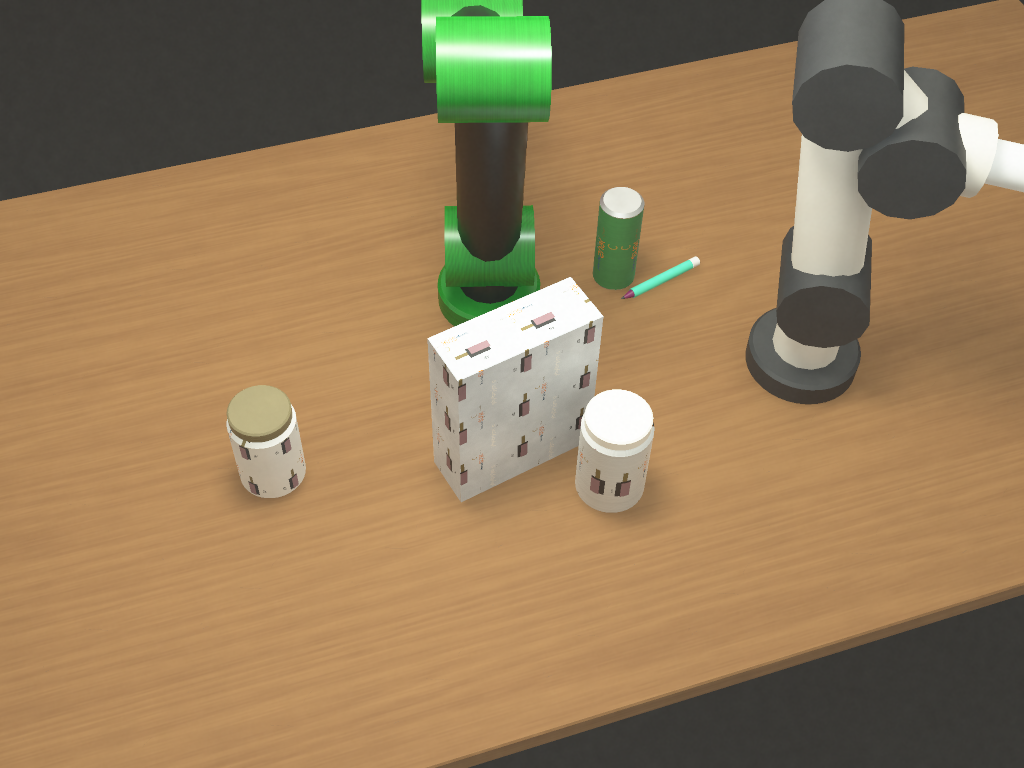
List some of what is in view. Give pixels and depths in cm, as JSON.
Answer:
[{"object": "jar", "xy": [266, 441], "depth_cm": 132.7}, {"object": "marker", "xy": [662, 278], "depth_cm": 160.9}]

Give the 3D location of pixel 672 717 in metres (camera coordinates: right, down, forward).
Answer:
(0.273, 0.567, 2.176)

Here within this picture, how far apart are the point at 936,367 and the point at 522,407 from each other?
543 millimetres

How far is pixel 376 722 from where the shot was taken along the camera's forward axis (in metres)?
1.255

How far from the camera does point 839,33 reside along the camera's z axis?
1.172m

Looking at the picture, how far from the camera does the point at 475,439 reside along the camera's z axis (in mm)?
1334

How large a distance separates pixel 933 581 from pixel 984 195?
620 millimetres

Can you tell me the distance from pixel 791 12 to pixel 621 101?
69.32 inches

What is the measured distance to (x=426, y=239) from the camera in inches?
65.29

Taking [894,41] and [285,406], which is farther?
[285,406]

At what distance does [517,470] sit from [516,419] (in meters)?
0.099

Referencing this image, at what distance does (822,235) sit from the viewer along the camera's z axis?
4.350 feet

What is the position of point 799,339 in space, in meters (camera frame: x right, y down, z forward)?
(0.321, -0.050, 1.431)

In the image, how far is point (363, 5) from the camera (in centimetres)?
337.6

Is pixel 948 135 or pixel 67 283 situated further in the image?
pixel 67 283

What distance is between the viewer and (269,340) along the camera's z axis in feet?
5.085

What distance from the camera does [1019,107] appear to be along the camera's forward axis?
1.841 metres

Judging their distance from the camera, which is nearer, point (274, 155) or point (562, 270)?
point (562, 270)
